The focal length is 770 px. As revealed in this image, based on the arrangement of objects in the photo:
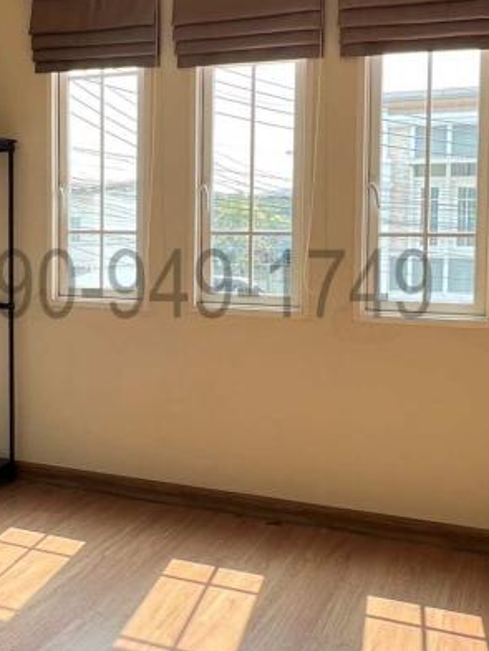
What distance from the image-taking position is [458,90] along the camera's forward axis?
3172 mm

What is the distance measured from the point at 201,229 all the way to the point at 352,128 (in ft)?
2.69

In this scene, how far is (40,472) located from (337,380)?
1634 mm

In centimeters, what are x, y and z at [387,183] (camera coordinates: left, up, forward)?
(-60, 61, 328)

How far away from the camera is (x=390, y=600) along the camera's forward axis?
2.82 m

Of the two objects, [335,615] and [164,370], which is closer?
[335,615]

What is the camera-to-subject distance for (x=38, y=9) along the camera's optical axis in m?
3.66

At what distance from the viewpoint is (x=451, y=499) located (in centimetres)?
332

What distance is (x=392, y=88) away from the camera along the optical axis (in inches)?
128

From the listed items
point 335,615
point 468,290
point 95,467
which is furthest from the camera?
point 95,467

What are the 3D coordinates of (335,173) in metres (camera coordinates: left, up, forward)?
(-0.39, 0.66, 3.32)

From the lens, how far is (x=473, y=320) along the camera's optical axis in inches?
127

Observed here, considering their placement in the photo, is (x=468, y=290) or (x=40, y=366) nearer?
(x=468, y=290)

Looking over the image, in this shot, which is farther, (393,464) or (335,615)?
(393,464)

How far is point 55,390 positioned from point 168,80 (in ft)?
5.37

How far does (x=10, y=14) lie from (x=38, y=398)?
197 centimetres

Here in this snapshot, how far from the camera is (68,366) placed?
3848mm

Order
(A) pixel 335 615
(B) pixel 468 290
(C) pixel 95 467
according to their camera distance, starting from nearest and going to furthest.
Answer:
1. (A) pixel 335 615
2. (B) pixel 468 290
3. (C) pixel 95 467

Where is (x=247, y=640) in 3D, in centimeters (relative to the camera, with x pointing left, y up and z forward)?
(-1, -100, 252)

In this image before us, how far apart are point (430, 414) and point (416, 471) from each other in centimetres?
25

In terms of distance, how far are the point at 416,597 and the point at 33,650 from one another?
4.41ft

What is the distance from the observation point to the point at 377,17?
315cm

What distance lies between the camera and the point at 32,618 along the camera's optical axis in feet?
8.50
